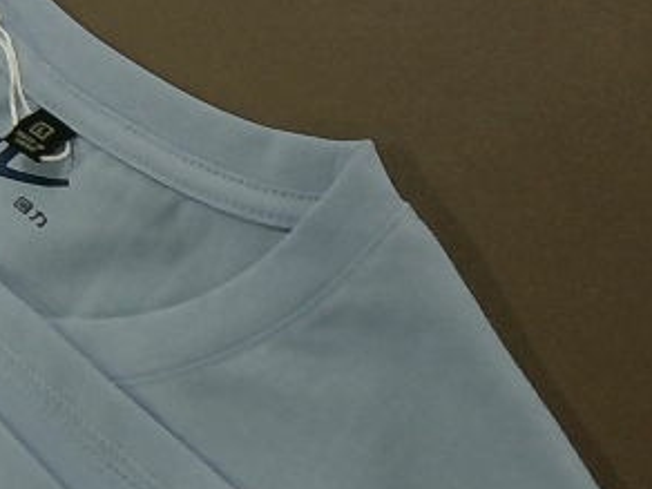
Q1. I need to know: is pixel 295,7 over 50 centimetres from the camera? Reply YES or NO.
A1. NO

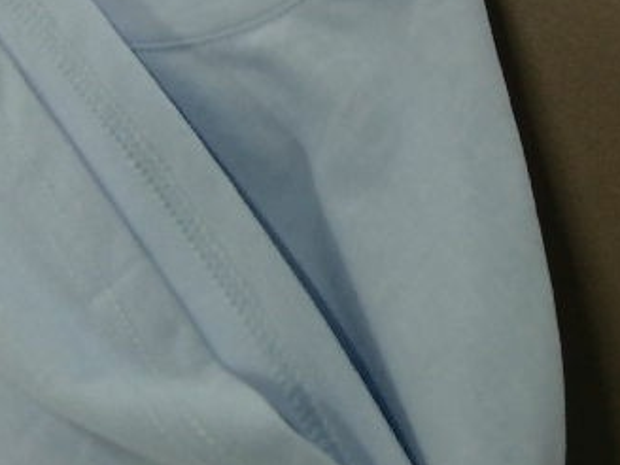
Q2. I need to know: is pixel 72,53 over 10 centimetres from the camera? Reply YES or NO.
A2. YES

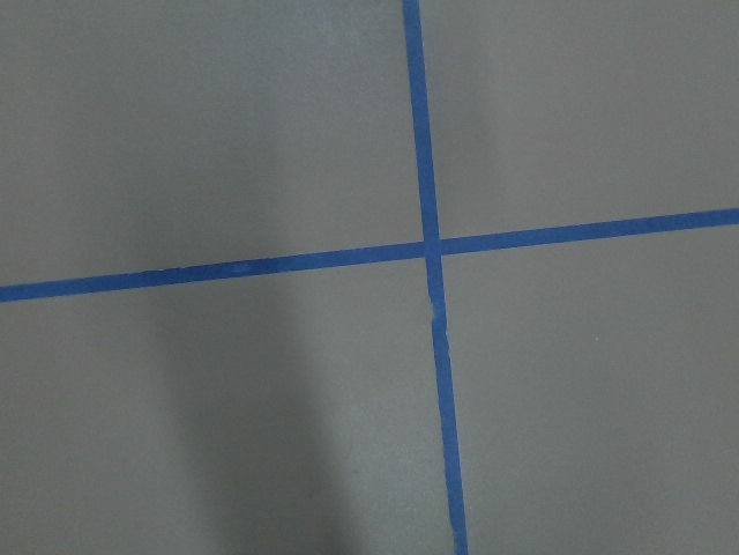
Q3. I need to know: is pixel 543,251 over 80 centimetres from the camera? Reply YES or NO.
A3. NO

